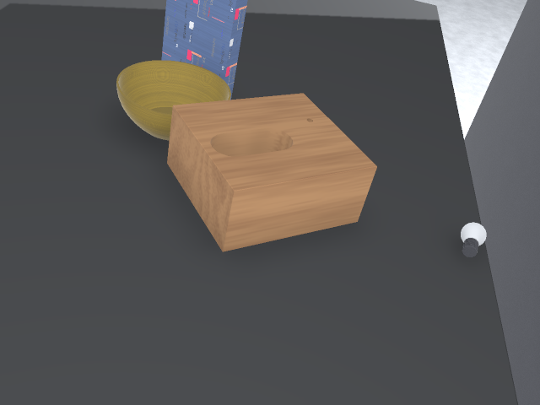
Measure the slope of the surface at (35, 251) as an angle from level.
0°
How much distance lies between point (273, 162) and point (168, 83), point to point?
23 cm
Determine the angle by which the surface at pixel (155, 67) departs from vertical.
10°
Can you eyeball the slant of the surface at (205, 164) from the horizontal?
90°
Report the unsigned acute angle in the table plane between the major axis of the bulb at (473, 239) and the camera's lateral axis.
67°
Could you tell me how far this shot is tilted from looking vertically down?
53°
